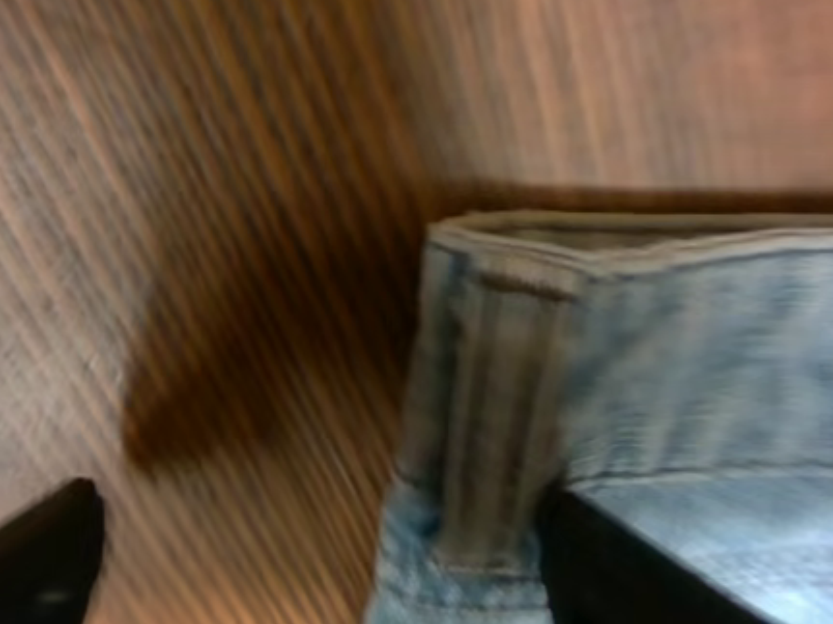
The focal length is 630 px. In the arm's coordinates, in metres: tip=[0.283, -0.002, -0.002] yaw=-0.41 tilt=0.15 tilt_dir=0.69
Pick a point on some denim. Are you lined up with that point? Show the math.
Denim: pixel (679, 360)
Going straight down, the gripper lands at: (316, 473)
Error right in the picture ≈ 0.054 m
Error up in the picture ≈ 0.024 m
Picture right, in the arm's axes = (cos(yaw), sin(yaw)) = (cos(-0.41), sin(-0.41)) = (0.917, -0.399)
Picture up, in the arm's axes = (-sin(yaw), cos(yaw)) = (0.399, 0.917)
Move = error right × picture right + error up × picture up = 0.054 × (0.917, -0.399) + 0.024 × (0.399, 0.917) = (0.059, 0.000) m
Goal = tip + move = (0.283, -0.002) + (0.059, 0.000) = (0.342, -0.002) m
Distance to move = √(0.059² + 0.000²) = 0.059 m
Lined up (within 0.02 m)? 0.059 ≥ 0.02, so no
